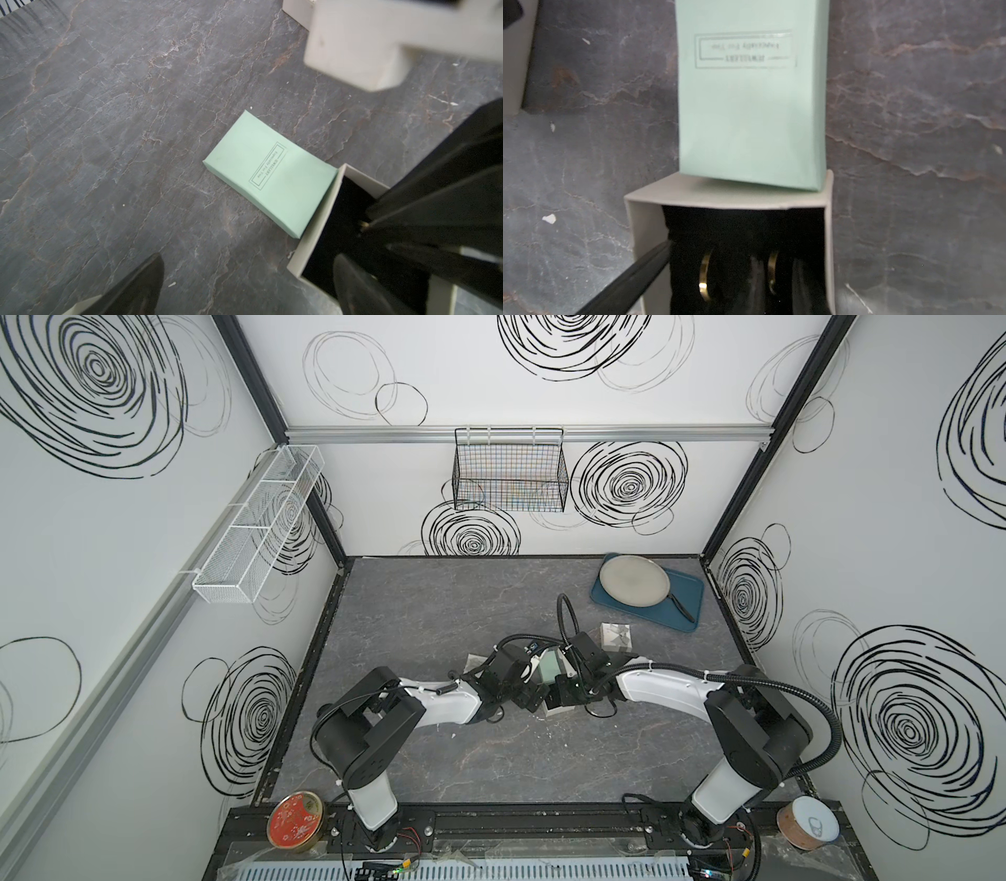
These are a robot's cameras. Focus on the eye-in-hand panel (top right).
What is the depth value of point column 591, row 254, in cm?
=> Somewhere near 16.1cm.
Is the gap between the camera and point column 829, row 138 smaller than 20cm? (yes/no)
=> yes
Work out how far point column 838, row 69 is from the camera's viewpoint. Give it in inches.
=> 3.6in.
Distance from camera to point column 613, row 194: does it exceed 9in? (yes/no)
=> no
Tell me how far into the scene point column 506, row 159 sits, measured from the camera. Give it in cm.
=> Somewhere near 17.2cm.
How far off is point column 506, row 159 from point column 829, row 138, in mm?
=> That's roughly 201mm.
